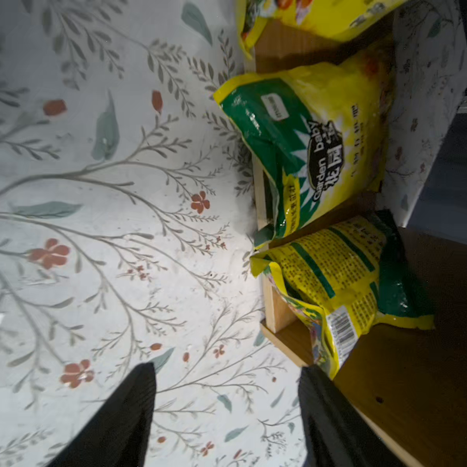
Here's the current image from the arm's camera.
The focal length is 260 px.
Prompt: Do you need to move left to be aligned with the yellow-and-green bag at [347, 284]?
Response: no

Prompt: Does the TCP fall short of the yellow-and-green bag at [347, 284] after 8 in along its heading?
Response: no

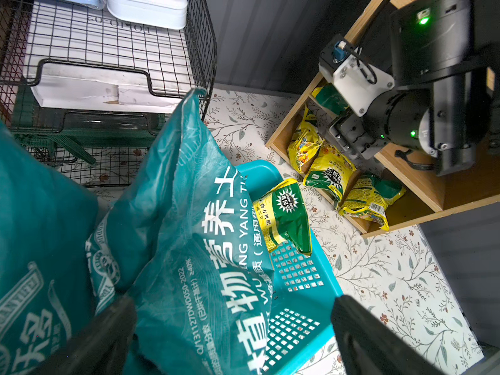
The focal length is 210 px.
Prompt: Do you need to move left to be aligned with the teal bag at [173, 246]?
Response: yes

Prompt: Does the TCP fall short of the teal basket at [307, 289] after 20 in along its heading?
Response: no

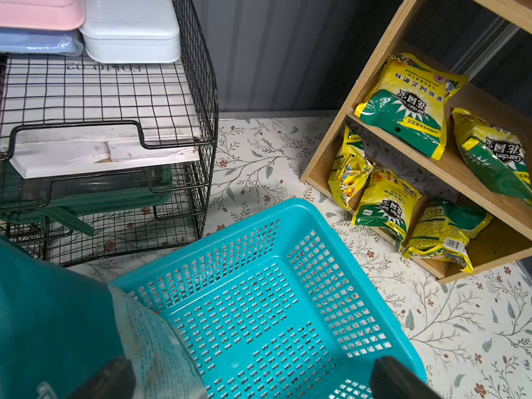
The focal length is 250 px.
Prompt: Do you need to move left to be aligned with the turquoise basket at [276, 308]?
Response: no

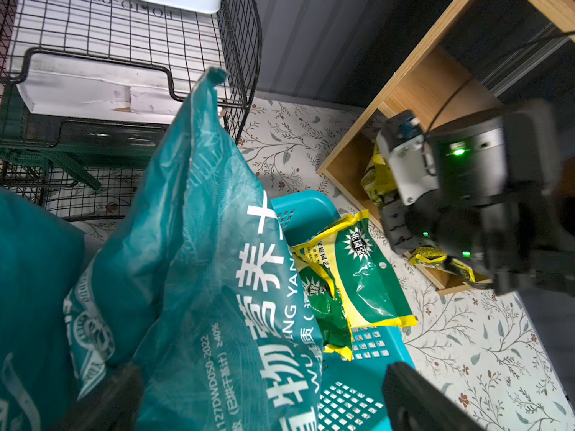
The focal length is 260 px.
Prompt: Do you need to move left to be aligned with the teal basket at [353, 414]?
Response: no

